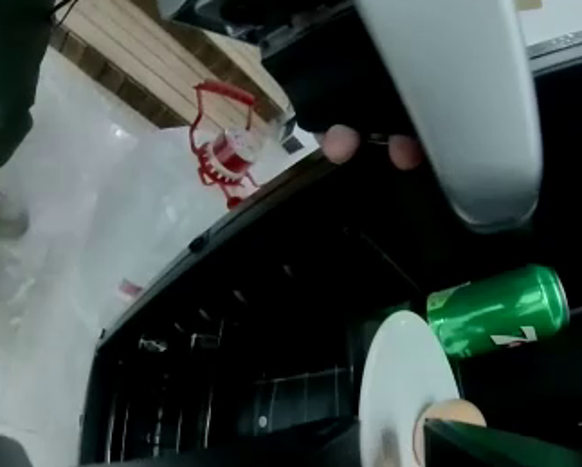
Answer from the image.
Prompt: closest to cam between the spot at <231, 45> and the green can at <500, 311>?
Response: green can at <500, 311>

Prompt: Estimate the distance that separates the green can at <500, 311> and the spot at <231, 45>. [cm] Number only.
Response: 149.4

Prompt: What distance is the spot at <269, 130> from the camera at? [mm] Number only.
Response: 1393

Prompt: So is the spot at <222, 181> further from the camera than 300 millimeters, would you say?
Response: Yes.

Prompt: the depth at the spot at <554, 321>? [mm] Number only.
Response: 122

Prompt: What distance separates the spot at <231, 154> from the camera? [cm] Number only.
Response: 39.0

